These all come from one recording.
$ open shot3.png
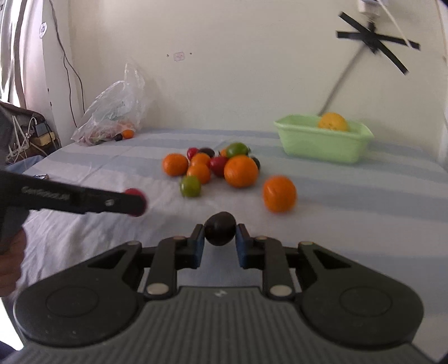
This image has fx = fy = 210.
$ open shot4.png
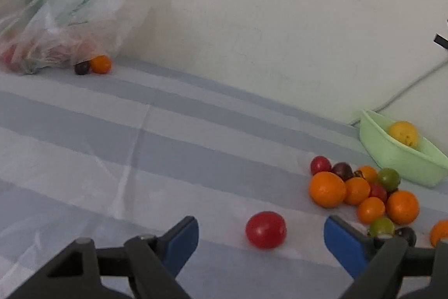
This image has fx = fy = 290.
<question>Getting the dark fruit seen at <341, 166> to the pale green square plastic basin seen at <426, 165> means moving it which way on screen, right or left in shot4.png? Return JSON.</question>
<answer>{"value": "right"}</answer>
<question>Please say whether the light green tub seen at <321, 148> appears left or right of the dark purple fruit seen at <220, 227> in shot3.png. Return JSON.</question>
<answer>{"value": "right"}</answer>
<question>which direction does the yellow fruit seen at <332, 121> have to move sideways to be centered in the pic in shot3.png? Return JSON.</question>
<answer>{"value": "left"}</answer>
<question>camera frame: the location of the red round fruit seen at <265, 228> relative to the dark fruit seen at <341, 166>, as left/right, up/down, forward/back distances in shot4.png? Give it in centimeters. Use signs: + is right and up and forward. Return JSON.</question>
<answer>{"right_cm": -8.6, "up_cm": -3.8, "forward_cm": -11.9}</answer>
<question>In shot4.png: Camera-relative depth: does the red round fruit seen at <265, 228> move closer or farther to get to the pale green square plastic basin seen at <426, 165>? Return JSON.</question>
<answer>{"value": "farther"}</answer>
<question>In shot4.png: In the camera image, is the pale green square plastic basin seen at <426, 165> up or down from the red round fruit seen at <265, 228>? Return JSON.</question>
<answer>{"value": "up"}</answer>
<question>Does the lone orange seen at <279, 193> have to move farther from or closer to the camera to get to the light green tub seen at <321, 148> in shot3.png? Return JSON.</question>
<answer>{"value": "farther"}</answer>
